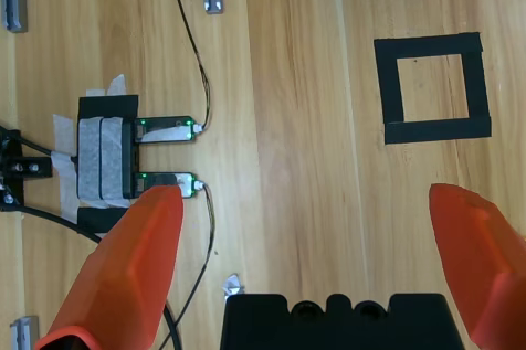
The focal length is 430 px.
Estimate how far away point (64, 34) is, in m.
0.412
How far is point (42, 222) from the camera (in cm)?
40.0
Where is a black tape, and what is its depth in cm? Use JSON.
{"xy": [464, 44], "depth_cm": 41.5}
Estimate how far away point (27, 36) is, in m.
0.411
